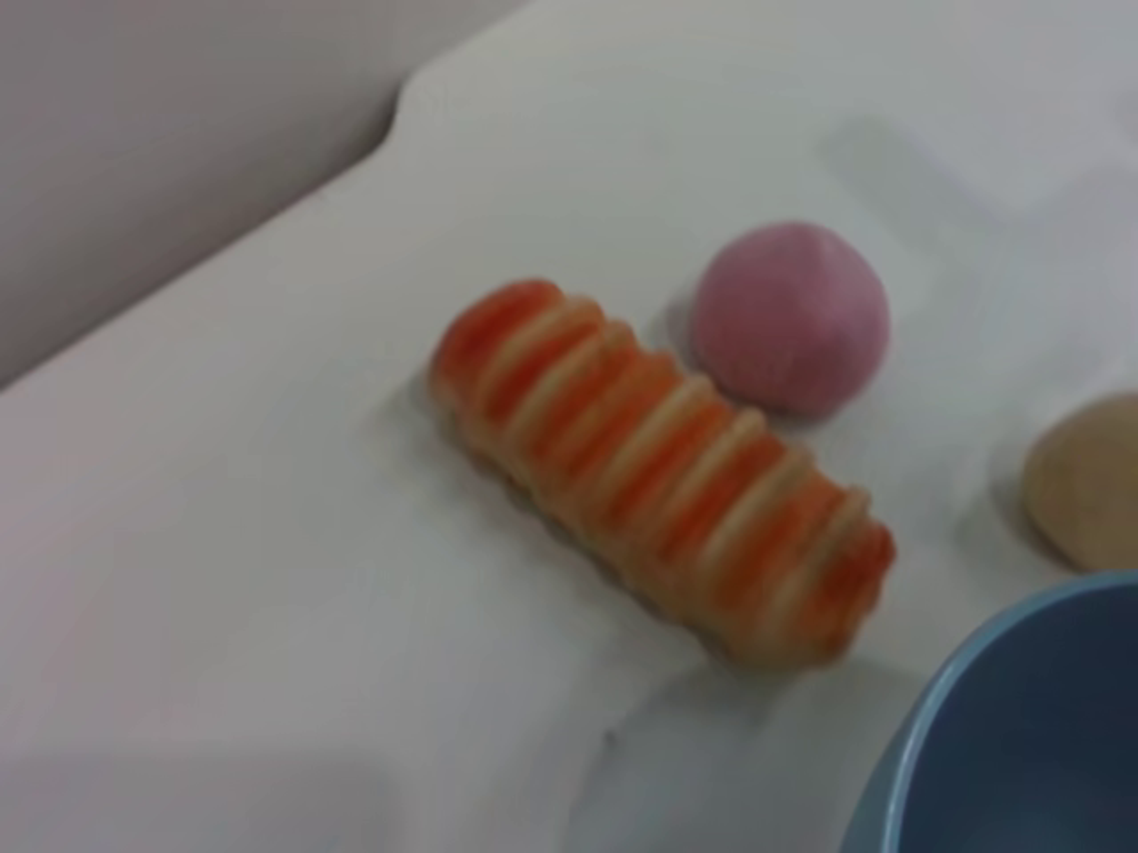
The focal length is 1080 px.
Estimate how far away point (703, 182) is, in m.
0.426
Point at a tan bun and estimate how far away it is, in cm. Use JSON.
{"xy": [1089, 482], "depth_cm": 31.8}
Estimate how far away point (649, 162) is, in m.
0.430
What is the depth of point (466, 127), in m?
0.426
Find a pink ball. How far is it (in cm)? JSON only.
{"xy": [790, 315], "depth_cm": 32.9}
